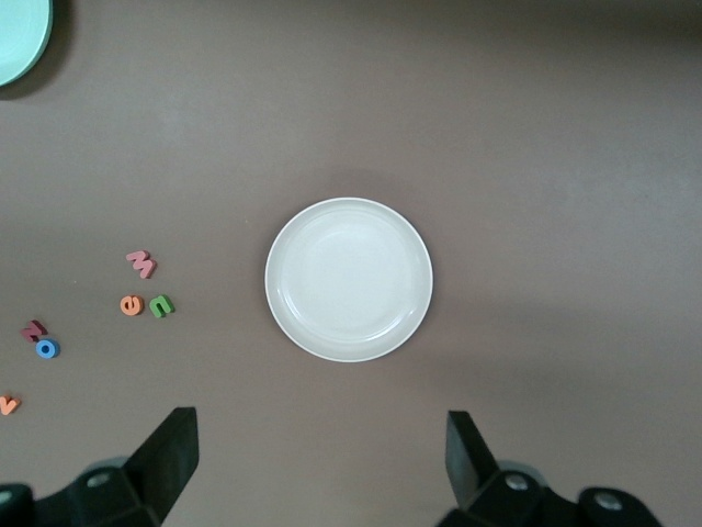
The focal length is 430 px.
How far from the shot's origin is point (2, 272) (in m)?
0.543

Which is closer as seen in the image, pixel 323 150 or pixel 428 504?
pixel 323 150

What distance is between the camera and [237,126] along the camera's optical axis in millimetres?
503

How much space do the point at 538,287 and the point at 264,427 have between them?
39.3cm

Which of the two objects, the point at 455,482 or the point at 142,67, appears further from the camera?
the point at 142,67

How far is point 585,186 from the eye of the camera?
0.497m

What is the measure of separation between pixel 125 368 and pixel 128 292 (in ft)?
0.338

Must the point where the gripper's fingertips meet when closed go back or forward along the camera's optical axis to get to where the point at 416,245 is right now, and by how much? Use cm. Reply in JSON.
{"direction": "forward", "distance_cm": 33.1}

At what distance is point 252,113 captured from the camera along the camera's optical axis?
1.641ft

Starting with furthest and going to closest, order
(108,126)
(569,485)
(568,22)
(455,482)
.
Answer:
1. (569,485)
2. (108,126)
3. (568,22)
4. (455,482)

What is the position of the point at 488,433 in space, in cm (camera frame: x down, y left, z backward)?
(21.6, -17.4, -54.5)

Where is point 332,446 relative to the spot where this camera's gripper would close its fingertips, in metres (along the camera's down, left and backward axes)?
(0.179, 0.017, -0.395)

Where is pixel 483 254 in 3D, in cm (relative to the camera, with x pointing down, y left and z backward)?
(-1.3, -15.6, -51.3)

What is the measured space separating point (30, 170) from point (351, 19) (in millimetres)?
433

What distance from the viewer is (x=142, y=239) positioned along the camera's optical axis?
0.528 metres

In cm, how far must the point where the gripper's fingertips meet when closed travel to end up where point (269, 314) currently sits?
38.4

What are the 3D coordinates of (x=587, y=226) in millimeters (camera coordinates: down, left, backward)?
(-46, -279, -504)

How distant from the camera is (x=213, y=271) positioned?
20.89 inches

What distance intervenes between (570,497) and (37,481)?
28.55 inches

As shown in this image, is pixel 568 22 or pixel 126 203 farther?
pixel 126 203

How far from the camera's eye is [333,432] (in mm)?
555

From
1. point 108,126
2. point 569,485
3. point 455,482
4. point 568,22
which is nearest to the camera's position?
point 455,482

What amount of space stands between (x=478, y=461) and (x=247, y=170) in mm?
459

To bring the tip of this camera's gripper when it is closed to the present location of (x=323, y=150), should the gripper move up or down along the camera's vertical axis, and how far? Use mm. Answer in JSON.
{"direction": "up", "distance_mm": 195}

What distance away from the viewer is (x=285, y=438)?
560 mm

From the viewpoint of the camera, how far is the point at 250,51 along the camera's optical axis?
49.0 centimetres

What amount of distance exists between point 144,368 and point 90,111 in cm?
32.7
